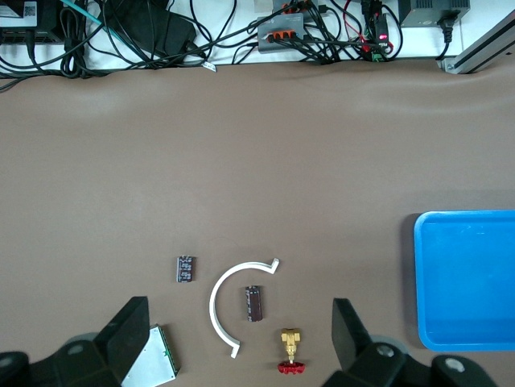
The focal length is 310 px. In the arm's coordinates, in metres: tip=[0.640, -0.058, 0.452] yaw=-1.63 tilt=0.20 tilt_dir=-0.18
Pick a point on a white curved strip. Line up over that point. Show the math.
White curved strip: at (249, 265)
Going straight down, the gripper lands at: (250, 255)
Error right in the picture ≈ -0.002 m
Error up in the picture ≈ -0.019 m
Picture right, in the arm's axes = (cos(yaw), sin(yaw)) = (cos(-1.63), sin(-1.63)) = (-0.059, -0.998)
Picture up, in the arm's axes = (-sin(yaw), cos(yaw)) = (0.998, -0.059)
Move = error right × picture right + error up × picture up = -0.002 × (-0.059, -0.998) + (-0.019) × (0.998, -0.059) = (-0.019, 0.003) m
Goal = tip + move = (0.640, -0.058) + (-0.019, 0.003) = (0.621, -0.055) m
Length of the move = √((-0.019)² + 0.003²) = 0.019 m
Lined up before the move (within 0.02 m)? 0.019 < 0.02, so yes
